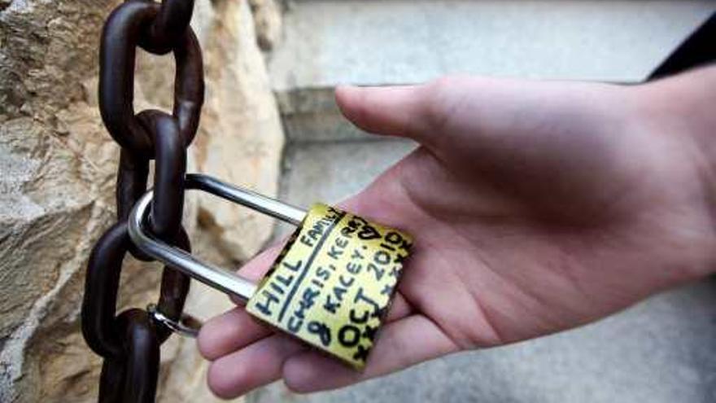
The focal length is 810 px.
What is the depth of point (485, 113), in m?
0.283
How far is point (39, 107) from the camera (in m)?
0.286
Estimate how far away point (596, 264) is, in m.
0.292
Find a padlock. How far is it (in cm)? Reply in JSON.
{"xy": [305, 272], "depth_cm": 27.0}
